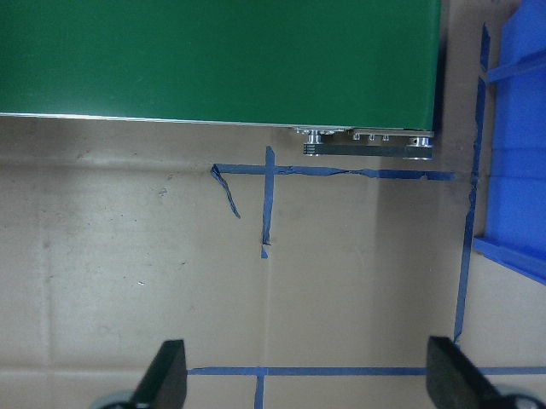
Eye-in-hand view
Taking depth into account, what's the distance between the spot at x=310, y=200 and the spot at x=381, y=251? 10.5 cm
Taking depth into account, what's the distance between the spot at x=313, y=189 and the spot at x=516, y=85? 23.5 cm
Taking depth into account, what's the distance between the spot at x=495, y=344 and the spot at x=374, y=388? 16.0 cm
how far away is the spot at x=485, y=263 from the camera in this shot 47.4 cm
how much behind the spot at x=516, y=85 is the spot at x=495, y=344 8.1 cm
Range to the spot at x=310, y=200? 45.3 cm
